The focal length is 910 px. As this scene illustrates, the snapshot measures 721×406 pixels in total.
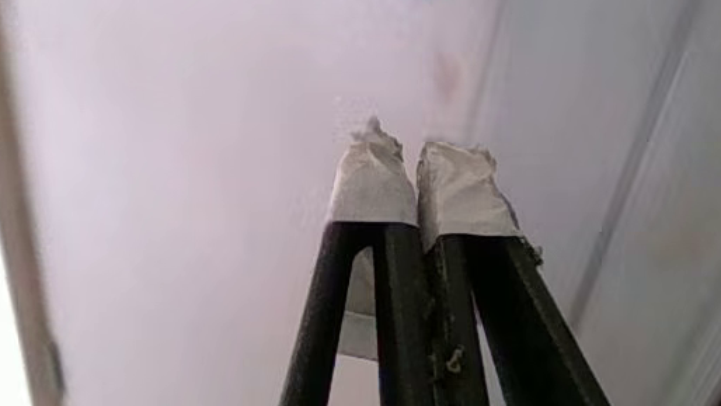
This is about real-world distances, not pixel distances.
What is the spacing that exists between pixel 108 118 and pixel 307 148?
0.237 meters

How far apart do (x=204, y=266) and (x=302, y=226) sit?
0.150m

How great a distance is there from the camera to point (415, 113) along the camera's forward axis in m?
0.521

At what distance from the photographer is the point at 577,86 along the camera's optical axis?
401 mm

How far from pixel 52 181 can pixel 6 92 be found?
97mm

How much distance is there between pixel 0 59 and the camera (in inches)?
33.08

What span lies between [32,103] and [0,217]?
0.665 feet

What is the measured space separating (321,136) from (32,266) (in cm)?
57.4

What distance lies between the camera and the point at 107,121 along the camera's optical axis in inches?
29.71

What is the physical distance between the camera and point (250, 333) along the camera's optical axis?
2.472ft

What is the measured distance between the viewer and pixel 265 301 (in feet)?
2.346

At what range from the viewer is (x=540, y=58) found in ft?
1.342

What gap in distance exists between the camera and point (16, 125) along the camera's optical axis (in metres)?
0.881

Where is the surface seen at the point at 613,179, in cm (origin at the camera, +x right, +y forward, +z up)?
(11.4, 40.9, 1.1)

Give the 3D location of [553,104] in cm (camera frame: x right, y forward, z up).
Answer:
(8.8, 41.4, 4.5)

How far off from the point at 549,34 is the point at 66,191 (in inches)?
23.74

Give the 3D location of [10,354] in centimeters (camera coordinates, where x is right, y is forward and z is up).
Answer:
(-44.5, 113.4, -19.2)

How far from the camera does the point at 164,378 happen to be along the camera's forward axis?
0.913m
